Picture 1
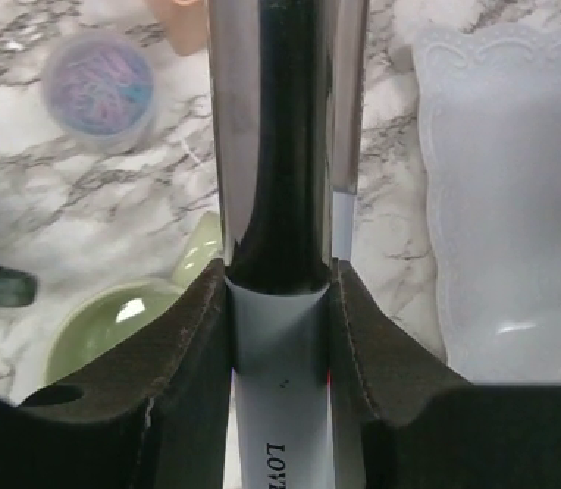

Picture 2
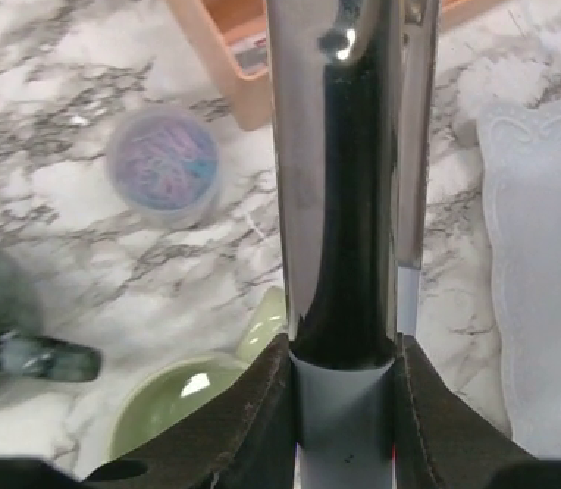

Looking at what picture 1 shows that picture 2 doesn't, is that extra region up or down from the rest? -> down
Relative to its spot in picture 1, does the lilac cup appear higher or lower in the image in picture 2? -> lower
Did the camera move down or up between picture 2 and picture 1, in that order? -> down
